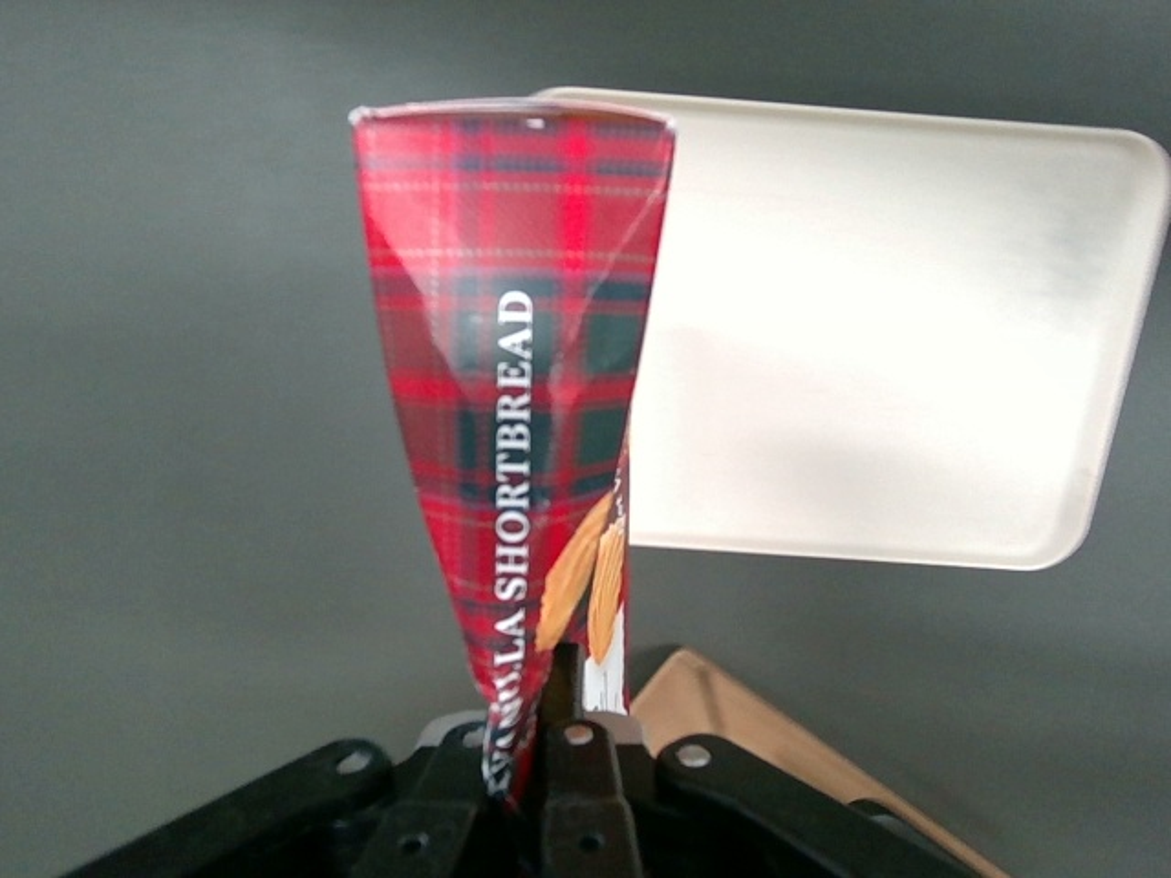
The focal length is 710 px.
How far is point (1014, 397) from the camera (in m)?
0.436
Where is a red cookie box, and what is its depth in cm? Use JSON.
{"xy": [518, 394], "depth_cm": 8.8}
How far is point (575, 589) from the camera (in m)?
0.103
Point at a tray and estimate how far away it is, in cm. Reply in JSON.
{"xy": [895, 330], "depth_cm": 42.7}
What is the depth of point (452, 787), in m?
0.102
